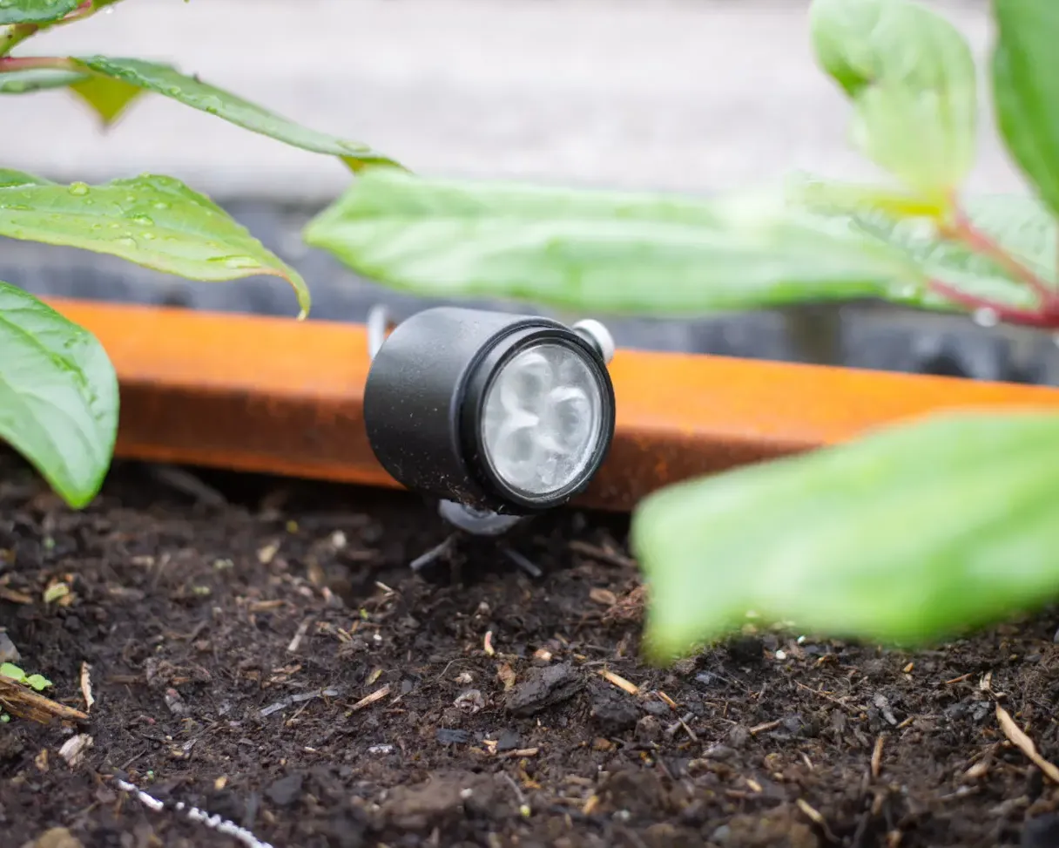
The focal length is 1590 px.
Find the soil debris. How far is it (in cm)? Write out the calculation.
Position in the image: (544, 689)
Opposite edges: (506, 705), (580, 672)
Size in the image = √((580 - 506)² + (705 - 672)²) = 81 px
Real size ≈ 2.1 cm
Depth = focal length × real size / size in the image = 1590 × 2.1 / 81 = 41.2 cm
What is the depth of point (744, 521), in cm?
26.5
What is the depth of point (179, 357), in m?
0.546
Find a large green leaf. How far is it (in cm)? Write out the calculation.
Position in the image: (601, 245)
Opposite edges: (308, 228), (914, 270)
Size in the image = √((914 - 308)² + (270 - 228)²) = 607 px
Real size ≈ 12.0 cm
Depth = focal length × real size / size in the image = 1590 × 12.0 / 607 = 31.4 cm
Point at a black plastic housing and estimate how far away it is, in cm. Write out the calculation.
Position in the image: (454, 400)
Opposite edges: (364, 415), (610, 383)
Size in the image = √((610 - 364)² + (415 - 383)²) = 248 px
Real size ≈ 6.3 cm
Depth = focal length × real size / size in the image = 1590 × 6.3 / 248 = 40.4 cm
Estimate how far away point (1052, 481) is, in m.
0.267
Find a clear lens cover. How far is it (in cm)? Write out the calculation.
Position in the image: (542, 419)
Opposite edges: (525, 495), (559, 344)
Size in the image = √((559 - 525)² + (495 - 344)²) = 155 px
Real size ≈ 4.0 cm
Depth = focal length × real size / size in the image = 1590 × 4.0 / 155 = 41.0 cm
